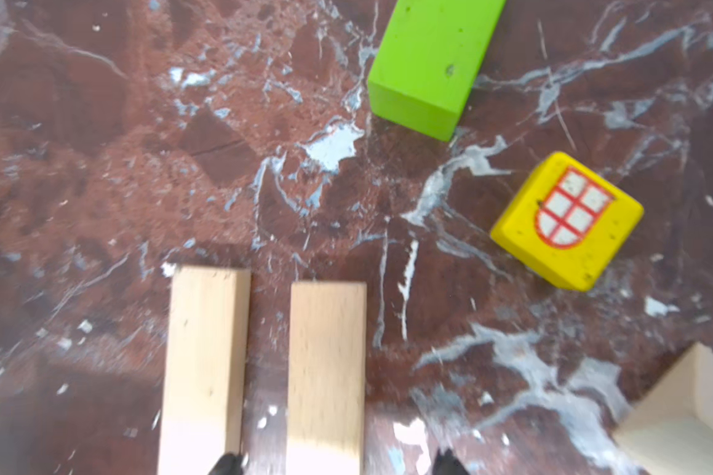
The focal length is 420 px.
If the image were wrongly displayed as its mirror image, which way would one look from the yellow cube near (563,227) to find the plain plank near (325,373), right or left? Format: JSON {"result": "right"}
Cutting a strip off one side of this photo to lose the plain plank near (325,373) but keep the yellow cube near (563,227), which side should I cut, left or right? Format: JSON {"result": "left"}
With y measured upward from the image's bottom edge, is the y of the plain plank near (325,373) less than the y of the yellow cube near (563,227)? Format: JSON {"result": "yes"}
